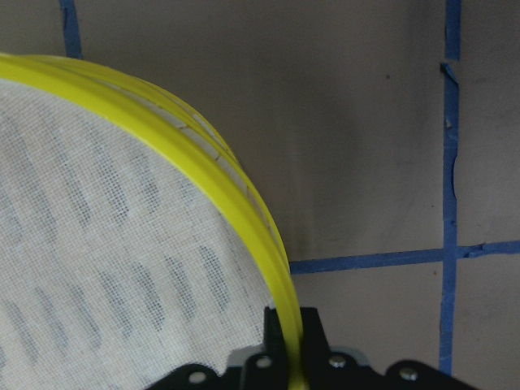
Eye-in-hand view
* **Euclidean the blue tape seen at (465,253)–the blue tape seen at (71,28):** 11.9 inches.
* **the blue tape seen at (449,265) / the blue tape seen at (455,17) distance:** 6.6 inches.
